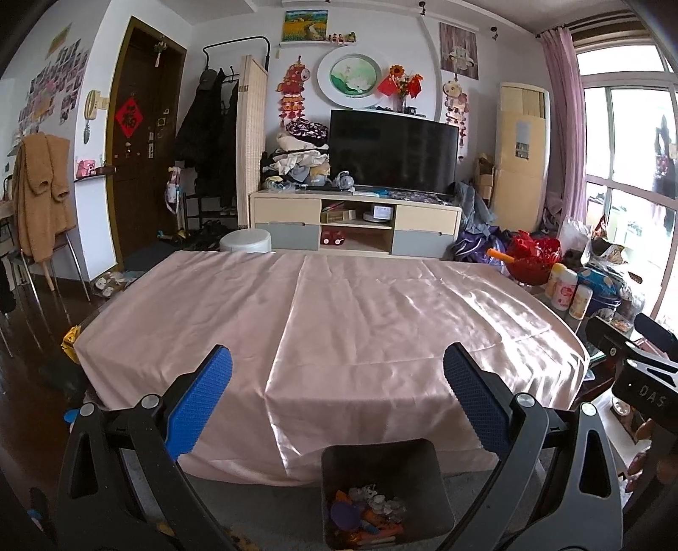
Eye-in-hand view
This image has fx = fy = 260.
- Depth estimate for the spot at pixel (140, 308), please.
(A) 42.4 cm
(B) 21.4 cm
(C) 84.1 cm
- (A) 42.4 cm
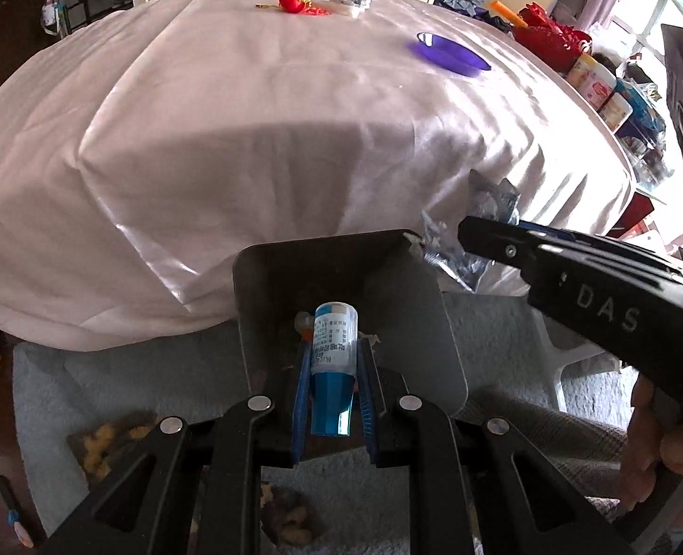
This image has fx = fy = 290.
- Depth estimate for the spot at pixel (545, 405), please.
(A) 92.5 cm
(B) 49.0 cm
- (B) 49.0 cm
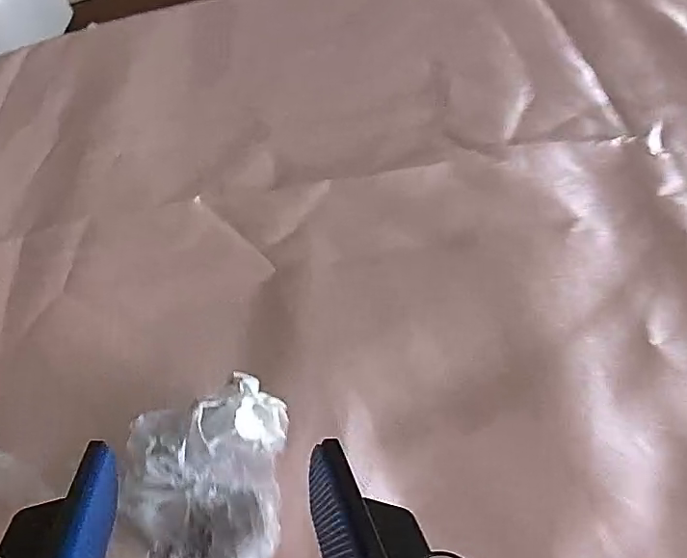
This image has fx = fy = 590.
- Depth estimate for the spot at pixel (0, 397), please.
(A) 48.2 cm
(B) 28.2 cm
(C) 16.6 cm
- (C) 16.6 cm
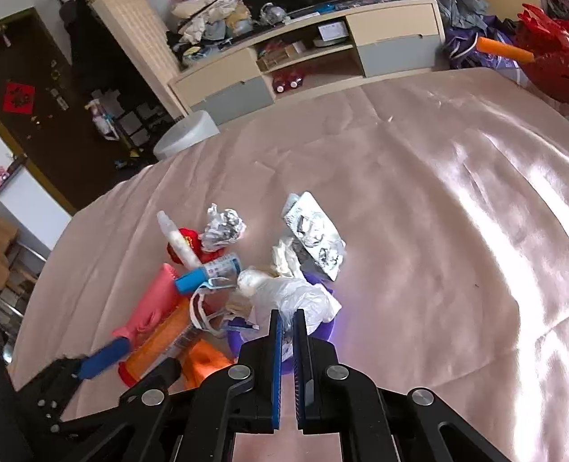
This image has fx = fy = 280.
- Depth estimate for the spot at pixel (363, 21), please.
(A) 100.2 cm
(B) 204.4 cm
- (A) 100.2 cm
